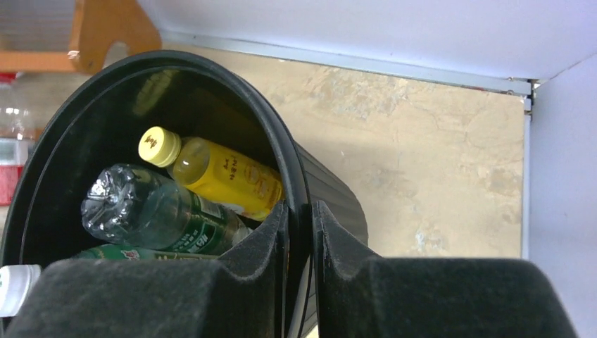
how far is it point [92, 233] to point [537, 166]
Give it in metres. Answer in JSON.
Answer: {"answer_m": 0.608}
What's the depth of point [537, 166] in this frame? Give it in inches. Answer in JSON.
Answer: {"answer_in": 19.5}
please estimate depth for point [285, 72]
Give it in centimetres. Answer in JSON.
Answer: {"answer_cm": 50.0}
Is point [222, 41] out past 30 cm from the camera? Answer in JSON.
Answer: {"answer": true}
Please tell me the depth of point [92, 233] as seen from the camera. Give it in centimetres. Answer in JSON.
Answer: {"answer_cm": 20.8}
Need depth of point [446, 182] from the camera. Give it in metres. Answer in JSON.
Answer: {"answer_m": 0.472}
